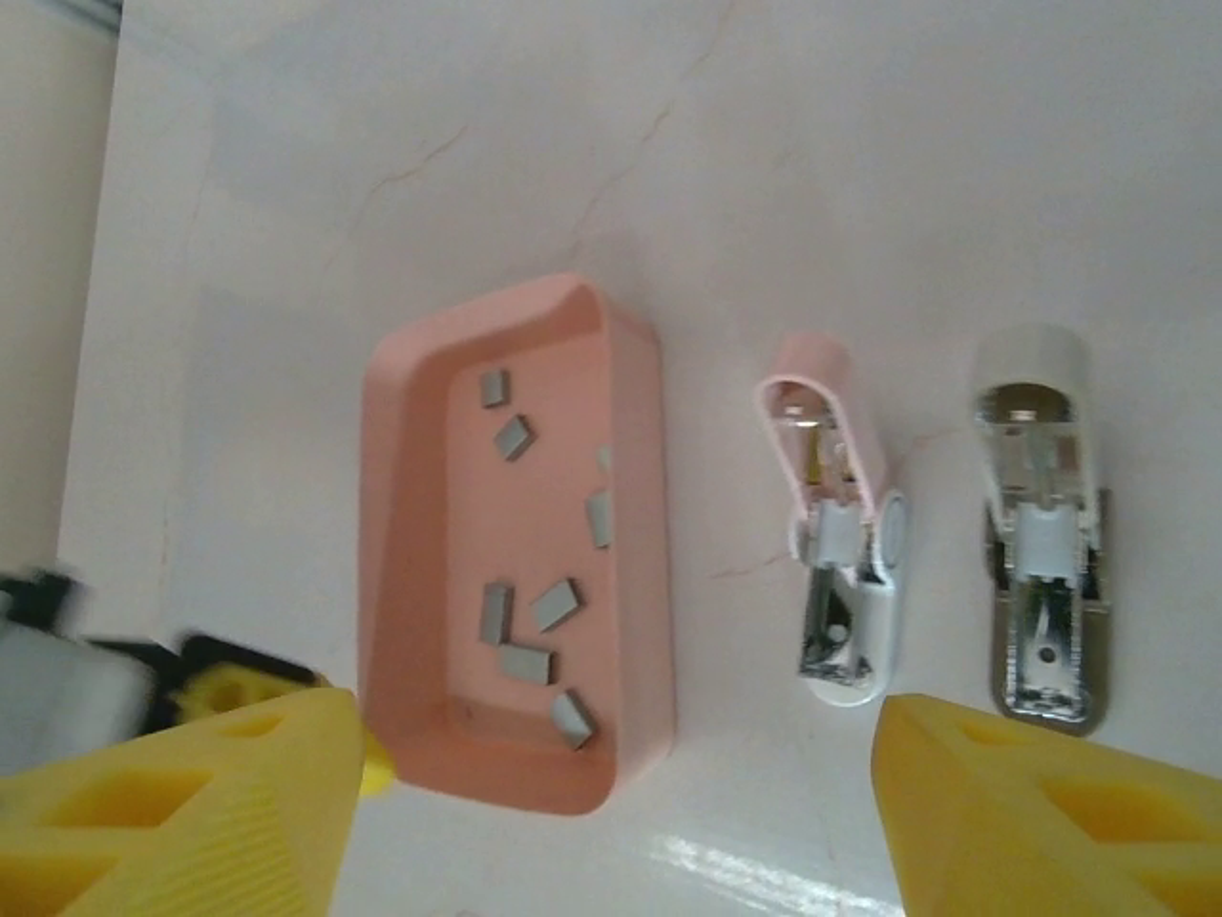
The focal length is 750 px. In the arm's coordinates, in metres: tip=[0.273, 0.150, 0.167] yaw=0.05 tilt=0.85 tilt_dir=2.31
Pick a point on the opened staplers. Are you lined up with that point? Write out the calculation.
Opened staplers: at (835, 556)
Spot straight below the gripper: (925, 640)
Offset right in the picture ≈ -0.019 m
Offset up in the picture ≈ 0.024 m
Picture right, in the arm's axes = (cos(yaw), sin(yaw)) = (cos(0.05), sin(0.05)) = (0.999, 0.050)
Picture up, in the arm's axes = (-sin(yaw), cos(yaw)) = (-0.050, 0.999)
Move = offset right × picture right + offset up × picture up = -0.019 × (0.999, 0.050) + 0.024 × (-0.050, 0.999) = (-0.020, 0.023) m
Goal = tip + move = (0.273, 0.150) + (-0.020, 0.023) = (0.253, 0.173) m
Distance to move = √((-0.020)² + 0.023²) = 0.030 m
Lined up (within 0.02 m)? 0.030 ≥ 0.02, so no
